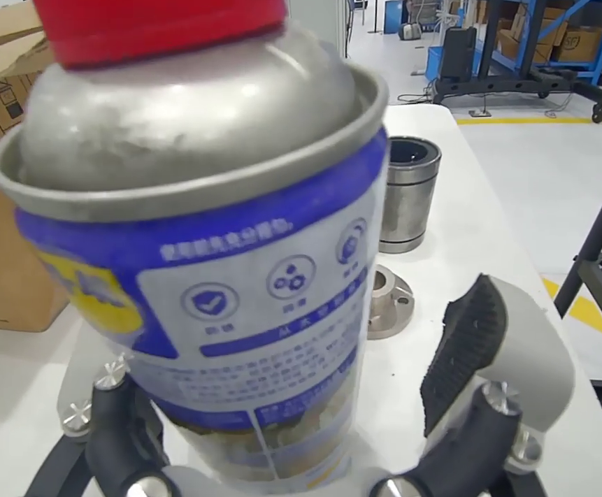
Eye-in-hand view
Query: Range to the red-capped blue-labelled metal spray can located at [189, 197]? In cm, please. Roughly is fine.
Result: 4 cm.
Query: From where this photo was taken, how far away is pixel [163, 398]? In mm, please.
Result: 69 mm.
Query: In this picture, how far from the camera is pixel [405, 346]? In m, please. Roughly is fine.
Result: 0.19 m.
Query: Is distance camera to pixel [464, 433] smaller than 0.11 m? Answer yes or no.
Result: Yes.
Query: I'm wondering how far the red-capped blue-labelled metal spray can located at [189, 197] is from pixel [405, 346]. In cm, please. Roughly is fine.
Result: 18 cm.
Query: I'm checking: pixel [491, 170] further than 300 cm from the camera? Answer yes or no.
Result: No.
